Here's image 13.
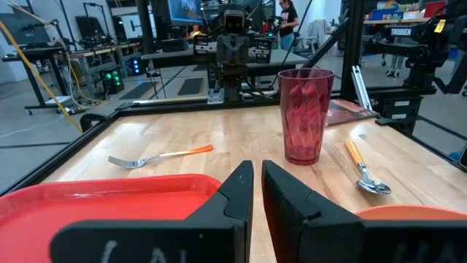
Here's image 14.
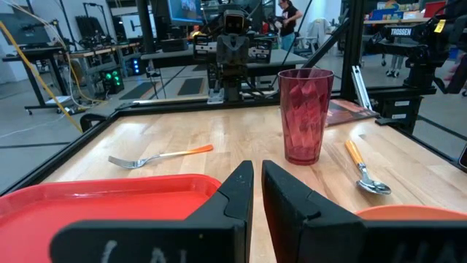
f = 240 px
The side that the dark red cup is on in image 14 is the right.
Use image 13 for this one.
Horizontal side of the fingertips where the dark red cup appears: right
